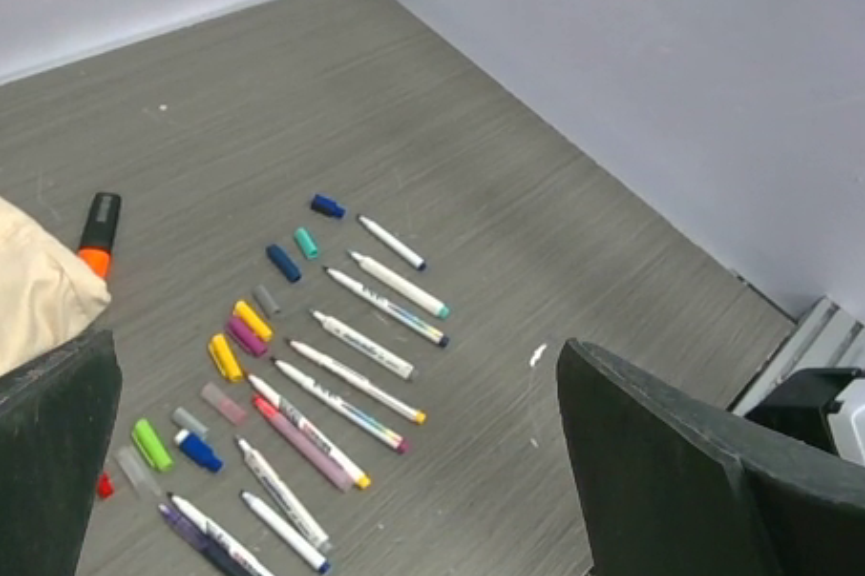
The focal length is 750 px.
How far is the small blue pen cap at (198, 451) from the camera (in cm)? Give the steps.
True span ≈ 4.2 cm
Edges: (176, 435), (221, 468)
Apparent span = √((221 − 176)² + (468 − 435)²) = 56 px
Distance = focal length × true span ÷ apparent span = 750 × 4.2 ÷ 56 = 56.2 cm
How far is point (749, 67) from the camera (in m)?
0.78
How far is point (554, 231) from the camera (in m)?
0.80
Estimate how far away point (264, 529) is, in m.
0.55
